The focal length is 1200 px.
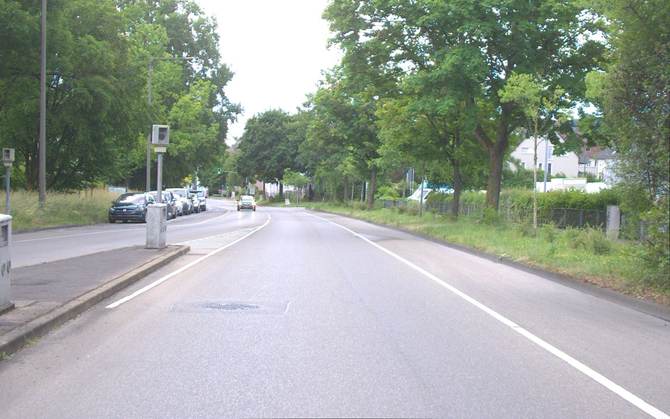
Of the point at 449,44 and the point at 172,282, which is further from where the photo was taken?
the point at 449,44

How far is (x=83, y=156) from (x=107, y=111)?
9.62 feet

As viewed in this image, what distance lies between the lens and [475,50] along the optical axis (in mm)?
37913

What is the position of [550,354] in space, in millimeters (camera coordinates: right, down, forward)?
(2064, 1402, 11327)

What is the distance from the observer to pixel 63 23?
5253cm

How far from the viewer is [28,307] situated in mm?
13447

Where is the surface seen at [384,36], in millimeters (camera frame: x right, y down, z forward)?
(1779, -5846, 41623)

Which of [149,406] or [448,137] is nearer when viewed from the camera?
[149,406]

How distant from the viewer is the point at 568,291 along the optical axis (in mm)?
18609

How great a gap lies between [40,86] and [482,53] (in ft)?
91.0

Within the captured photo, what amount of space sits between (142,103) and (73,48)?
10.9m

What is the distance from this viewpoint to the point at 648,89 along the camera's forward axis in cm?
1720

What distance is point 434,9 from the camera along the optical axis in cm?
4129

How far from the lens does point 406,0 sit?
39360mm

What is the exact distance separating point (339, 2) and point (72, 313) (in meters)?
33.8

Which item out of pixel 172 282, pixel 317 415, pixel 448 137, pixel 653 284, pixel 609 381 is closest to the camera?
pixel 317 415

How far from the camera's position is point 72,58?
175ft

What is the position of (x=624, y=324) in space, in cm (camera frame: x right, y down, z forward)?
(341, 139, 1399)

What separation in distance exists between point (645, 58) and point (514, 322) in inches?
187

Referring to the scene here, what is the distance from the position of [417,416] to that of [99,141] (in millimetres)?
60494

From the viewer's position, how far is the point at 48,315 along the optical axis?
1280 centimetres

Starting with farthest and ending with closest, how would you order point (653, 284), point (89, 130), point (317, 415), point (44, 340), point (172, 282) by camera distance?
point (89, 130) > point (172, 282) > point (653, 284) > point (44, 340) > point (317, 415)

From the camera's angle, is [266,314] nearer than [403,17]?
Yes
